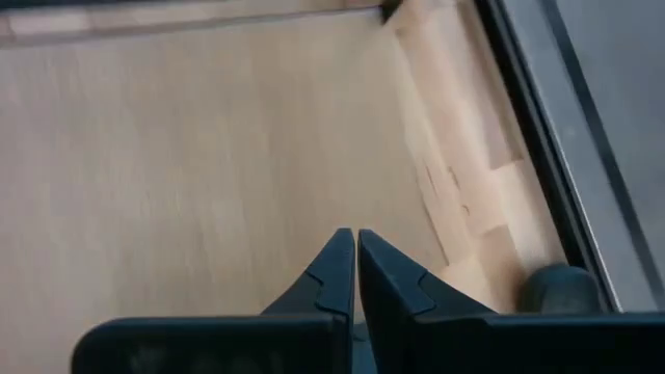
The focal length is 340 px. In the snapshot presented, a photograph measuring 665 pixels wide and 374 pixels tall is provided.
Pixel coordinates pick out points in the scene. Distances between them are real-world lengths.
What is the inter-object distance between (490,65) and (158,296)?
0.365 meters

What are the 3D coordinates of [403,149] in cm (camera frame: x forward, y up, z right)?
(31.0, 3.3, 6.6)

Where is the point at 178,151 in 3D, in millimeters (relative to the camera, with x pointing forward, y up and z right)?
(265, 27, -121)

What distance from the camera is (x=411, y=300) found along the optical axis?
0.063 metres

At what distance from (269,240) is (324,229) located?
0.155 feet

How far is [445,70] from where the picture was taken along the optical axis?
1.059 ft

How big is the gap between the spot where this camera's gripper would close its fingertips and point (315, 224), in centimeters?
18.1

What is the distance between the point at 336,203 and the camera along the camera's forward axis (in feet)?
0.959

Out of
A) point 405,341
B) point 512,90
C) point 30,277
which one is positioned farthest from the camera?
point 512,90

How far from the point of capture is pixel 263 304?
27.5 centimetres

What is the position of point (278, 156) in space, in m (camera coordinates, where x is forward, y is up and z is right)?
(0.283, 0.024, -0.044)

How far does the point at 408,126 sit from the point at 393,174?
4.7cm

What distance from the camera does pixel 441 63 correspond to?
322 millimetres

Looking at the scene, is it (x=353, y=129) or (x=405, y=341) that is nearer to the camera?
(x=405, y=341)

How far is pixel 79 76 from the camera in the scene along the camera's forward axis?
25.2 centimetres

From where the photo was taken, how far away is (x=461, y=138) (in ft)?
1.066

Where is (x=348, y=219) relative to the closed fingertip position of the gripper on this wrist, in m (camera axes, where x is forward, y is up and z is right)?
(0.186, -0.011, 0.004)

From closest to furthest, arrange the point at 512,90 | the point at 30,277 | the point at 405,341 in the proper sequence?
the point at 405,341, the point at 30,277, the point at 512,90

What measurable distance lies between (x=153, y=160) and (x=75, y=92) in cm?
7.5

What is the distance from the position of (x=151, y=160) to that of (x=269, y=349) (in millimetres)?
265

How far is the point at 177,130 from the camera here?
265mm

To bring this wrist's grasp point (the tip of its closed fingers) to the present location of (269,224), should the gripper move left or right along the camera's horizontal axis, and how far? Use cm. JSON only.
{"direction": "left", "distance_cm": 6.2}

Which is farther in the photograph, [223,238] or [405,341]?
[223,238]

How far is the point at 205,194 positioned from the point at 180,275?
66 mm

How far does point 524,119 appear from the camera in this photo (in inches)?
13.52

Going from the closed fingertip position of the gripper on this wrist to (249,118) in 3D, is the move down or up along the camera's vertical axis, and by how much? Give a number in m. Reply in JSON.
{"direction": "up", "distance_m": 0.073}
